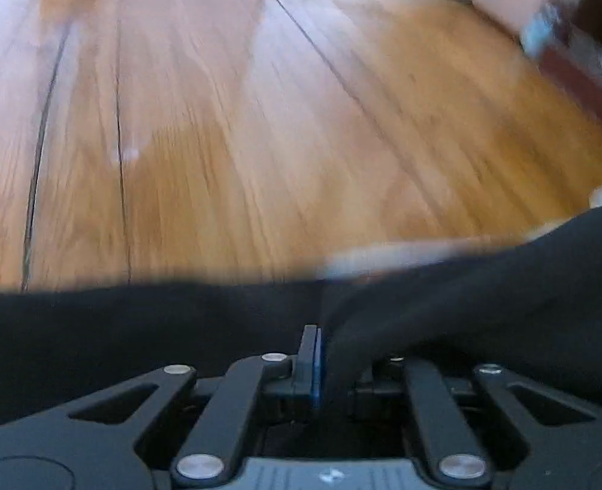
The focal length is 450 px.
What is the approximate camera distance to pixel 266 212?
0.325 meters

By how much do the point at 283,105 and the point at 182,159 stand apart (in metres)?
0.144

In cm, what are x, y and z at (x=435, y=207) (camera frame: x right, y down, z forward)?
(12.3, -3.5, 39.3)

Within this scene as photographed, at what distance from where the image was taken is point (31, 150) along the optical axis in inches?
11.74

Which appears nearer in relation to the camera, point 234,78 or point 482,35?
point 234,78

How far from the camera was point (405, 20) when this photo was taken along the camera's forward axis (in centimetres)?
83.6

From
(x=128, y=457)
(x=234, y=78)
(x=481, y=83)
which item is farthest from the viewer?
(x=481, y=83)

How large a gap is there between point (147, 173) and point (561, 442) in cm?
31.4

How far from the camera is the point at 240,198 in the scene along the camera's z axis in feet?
1.074

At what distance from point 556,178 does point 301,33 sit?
1.361 ft

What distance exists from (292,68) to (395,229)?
26.3cm

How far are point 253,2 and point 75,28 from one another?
30.9 centimetres

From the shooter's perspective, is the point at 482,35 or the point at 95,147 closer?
the point at 95,147

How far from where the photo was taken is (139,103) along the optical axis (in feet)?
1.226

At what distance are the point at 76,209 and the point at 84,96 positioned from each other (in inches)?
5.88

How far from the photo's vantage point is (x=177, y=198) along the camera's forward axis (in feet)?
1.010

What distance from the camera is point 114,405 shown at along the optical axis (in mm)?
84

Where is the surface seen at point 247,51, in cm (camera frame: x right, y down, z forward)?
(-6.7, -23.5, 50.4)

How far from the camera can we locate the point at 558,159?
58.8cm

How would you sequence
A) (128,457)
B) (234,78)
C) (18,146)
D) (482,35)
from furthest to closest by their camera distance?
1. (482,35)
2. (234,78)
3. (18,146)
4. (128,457)

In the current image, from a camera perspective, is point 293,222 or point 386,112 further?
point 386,112

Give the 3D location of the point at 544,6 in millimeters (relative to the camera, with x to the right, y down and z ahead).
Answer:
(727, -738, 1062)

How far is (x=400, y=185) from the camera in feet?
1.305
